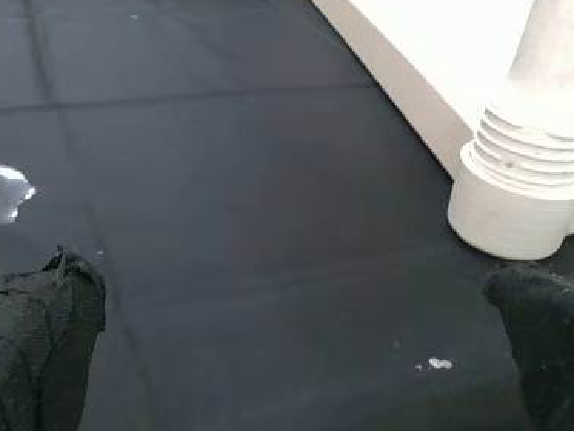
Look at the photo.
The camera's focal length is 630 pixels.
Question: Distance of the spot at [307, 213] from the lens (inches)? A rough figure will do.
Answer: 13 inches

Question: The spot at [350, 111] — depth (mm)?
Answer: 434 millimeters

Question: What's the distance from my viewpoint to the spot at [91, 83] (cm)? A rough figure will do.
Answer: 44 centimeters

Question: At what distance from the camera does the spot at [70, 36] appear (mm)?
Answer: 515 millimeters

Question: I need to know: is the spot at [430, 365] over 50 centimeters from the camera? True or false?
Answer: False

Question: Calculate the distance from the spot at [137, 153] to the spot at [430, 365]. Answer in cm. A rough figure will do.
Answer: 21 centimeters

